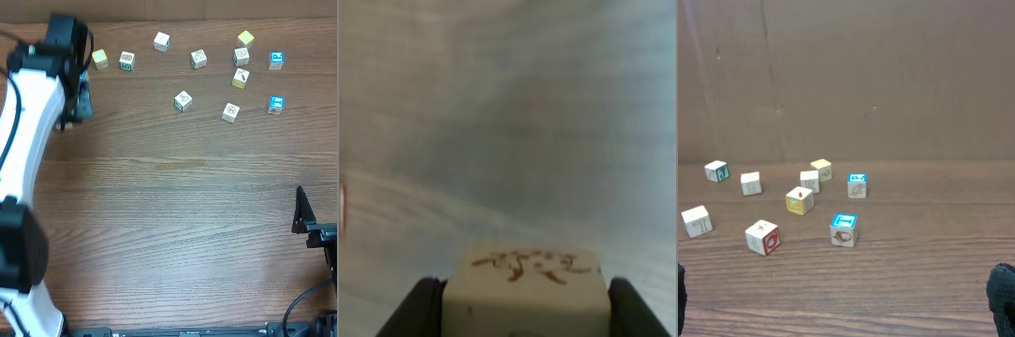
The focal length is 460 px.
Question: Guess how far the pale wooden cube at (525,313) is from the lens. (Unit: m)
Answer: 0.082

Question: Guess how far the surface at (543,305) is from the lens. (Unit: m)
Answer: 0.082

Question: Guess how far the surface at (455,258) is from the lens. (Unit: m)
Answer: 0.259

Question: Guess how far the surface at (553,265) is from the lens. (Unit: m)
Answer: 0.099

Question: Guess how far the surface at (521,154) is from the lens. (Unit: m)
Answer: 0.240

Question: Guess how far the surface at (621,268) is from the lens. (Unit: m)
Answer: 0.241

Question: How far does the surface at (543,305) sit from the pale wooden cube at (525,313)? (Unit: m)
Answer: 0.004

